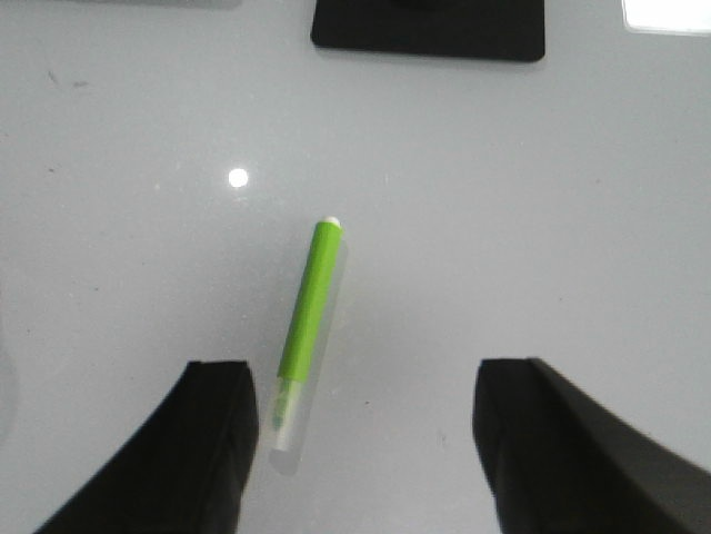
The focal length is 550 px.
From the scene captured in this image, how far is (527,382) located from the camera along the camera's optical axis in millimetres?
101

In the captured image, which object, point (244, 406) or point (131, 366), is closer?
point (244, 406)

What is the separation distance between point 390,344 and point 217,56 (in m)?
0.232

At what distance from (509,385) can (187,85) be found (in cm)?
33.6

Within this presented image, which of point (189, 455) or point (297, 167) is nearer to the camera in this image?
point (189, 455)

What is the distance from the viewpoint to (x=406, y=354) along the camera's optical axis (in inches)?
12.07

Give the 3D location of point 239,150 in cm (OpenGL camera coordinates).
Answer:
(-7.3, 6.7, -35.4)

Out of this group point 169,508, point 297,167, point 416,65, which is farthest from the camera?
point 416,65

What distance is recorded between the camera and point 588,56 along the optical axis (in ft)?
1.235

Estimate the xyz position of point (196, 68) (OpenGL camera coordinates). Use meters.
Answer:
(-0.107, 0.127, -0.378)

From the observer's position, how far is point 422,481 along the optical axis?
283mm

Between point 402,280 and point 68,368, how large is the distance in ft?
0.637

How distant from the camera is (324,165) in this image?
350 millimetres

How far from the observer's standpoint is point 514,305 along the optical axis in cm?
31.5

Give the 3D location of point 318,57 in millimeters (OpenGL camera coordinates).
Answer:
(-23, 136, -380)

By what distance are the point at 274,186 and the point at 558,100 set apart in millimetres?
195

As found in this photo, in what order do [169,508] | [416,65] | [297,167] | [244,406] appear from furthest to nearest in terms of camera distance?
1. [416,65]
2. [297,167]
3. [244,406]
4. [169,508]

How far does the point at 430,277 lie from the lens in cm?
32.2

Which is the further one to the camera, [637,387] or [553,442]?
[637,387]

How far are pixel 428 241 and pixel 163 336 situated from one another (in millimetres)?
163

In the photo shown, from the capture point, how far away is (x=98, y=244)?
332mm

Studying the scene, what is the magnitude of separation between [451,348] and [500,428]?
0.217 meters

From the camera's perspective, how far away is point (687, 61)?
37.4 cm
